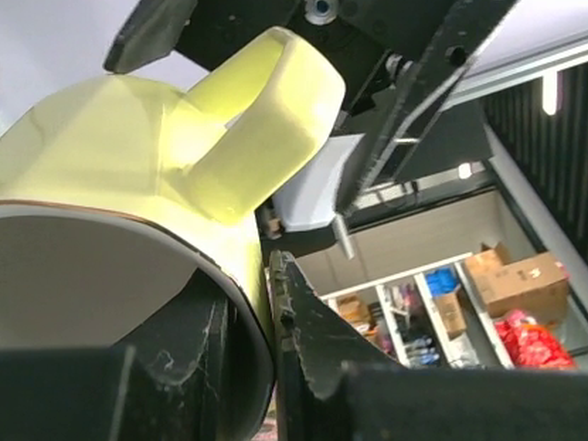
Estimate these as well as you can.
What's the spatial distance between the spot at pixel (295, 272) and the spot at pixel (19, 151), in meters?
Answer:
0.061 m or so.
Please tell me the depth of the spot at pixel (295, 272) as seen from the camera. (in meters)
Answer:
Approximately 0.117 m.
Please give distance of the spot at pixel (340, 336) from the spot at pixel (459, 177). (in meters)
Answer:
Around 5.298 m.
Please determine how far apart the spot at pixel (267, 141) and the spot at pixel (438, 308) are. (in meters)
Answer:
About 4.330 m apart.
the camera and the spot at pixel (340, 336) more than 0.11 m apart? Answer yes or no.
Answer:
no
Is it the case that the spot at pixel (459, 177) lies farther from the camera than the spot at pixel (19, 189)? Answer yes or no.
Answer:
yes
